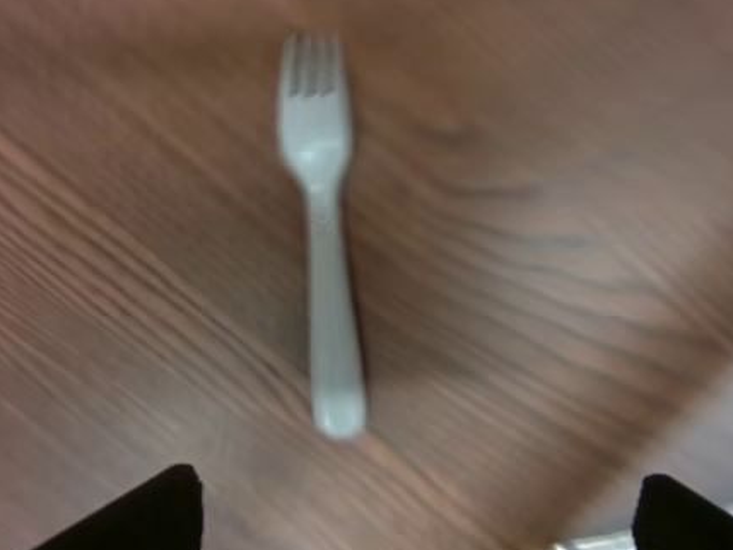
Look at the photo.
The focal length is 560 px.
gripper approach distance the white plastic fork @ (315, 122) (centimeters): 15.1
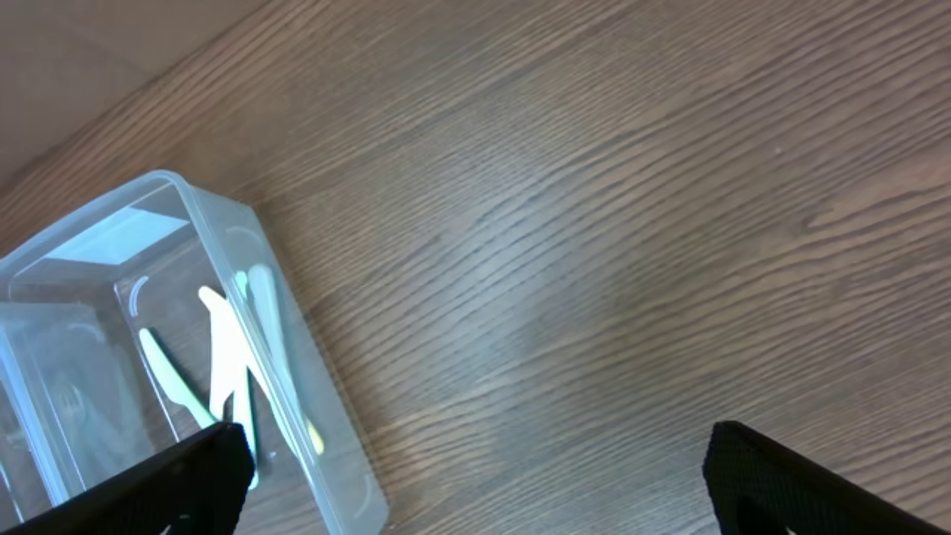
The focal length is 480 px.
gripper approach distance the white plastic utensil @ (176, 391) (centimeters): 26.7
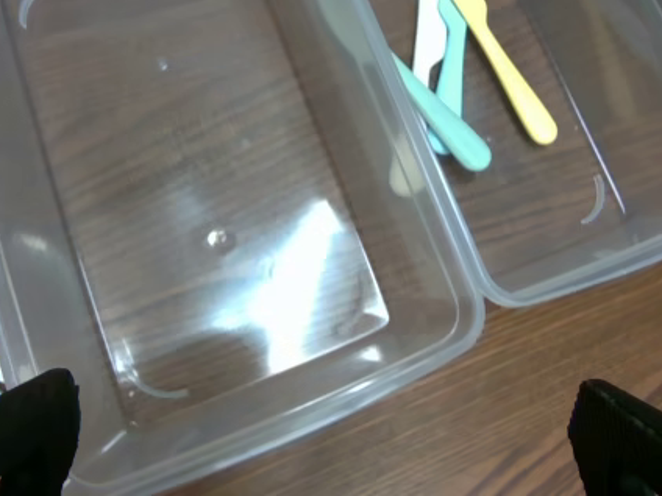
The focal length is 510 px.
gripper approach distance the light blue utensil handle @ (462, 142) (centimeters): 24.7
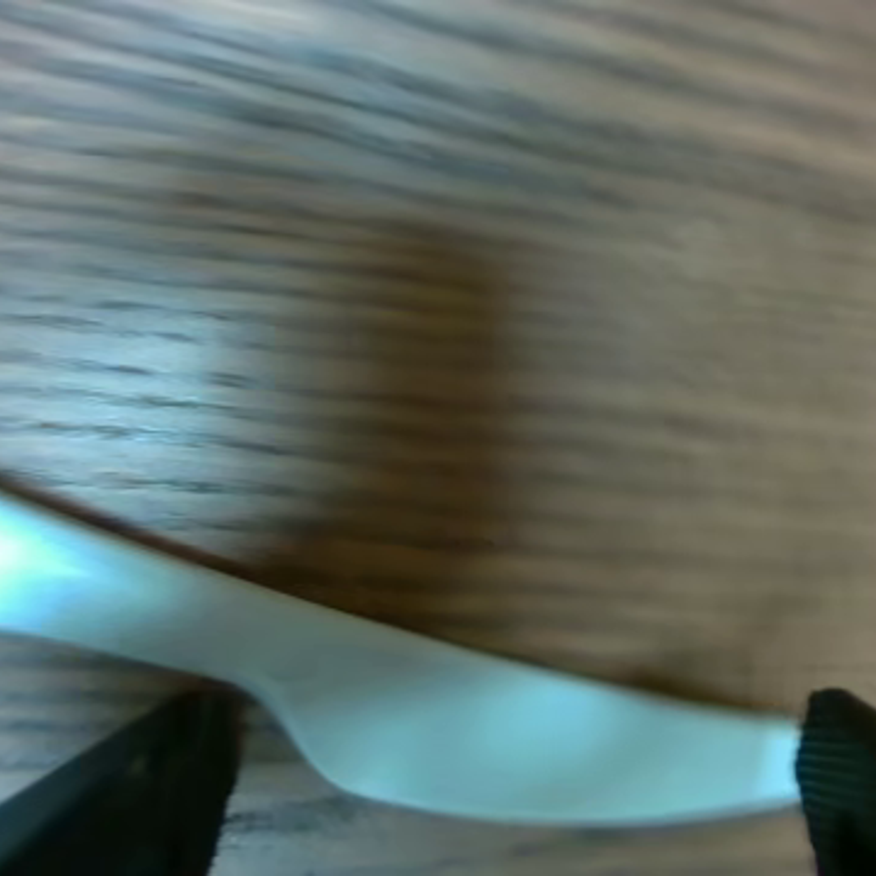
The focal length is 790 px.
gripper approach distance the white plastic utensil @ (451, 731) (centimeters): 0.7
